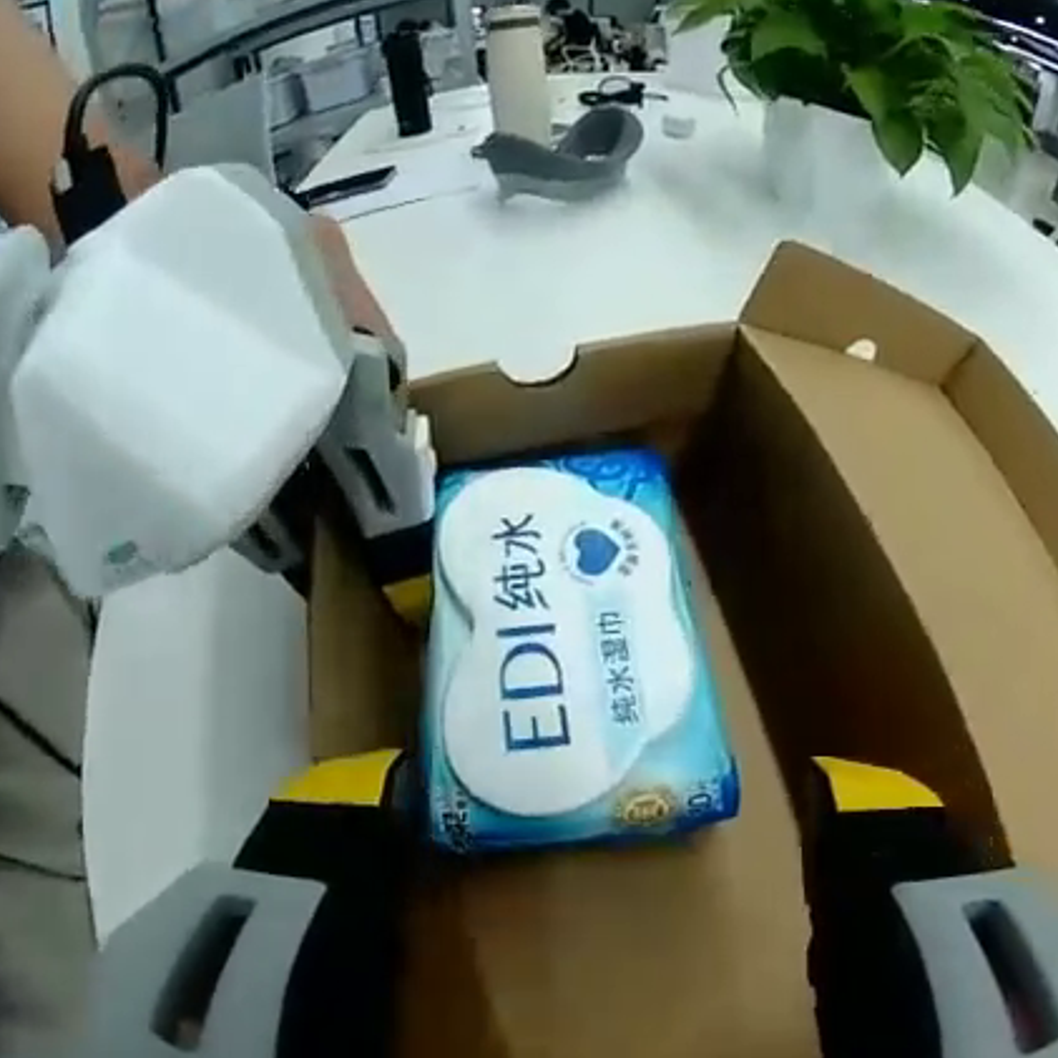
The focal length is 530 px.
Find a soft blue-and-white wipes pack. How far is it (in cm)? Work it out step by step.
Pixel: (564, 654)
Edge pixels: (427, 660), (702, 636)
Size in pixels = √((702 − 427)² + (660 − 636)²) = 276 px
Actual size ≈ 8.3 cm
Depth = focal length × actual size ÷ size in pixels = 530 × 8.3 ÷ 276 = 15.9 cm
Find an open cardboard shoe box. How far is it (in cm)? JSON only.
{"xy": [953, 591], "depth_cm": 12.9}
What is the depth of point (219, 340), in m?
0.070
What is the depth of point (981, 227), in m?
0.510
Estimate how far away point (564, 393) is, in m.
0.187
